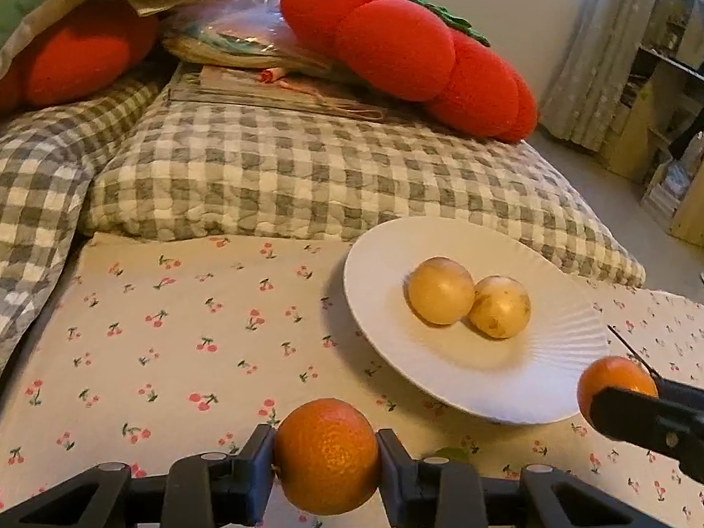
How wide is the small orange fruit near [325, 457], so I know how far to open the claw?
0.03 m
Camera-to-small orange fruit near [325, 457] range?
0.13 m
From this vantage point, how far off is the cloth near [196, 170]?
0.37 m
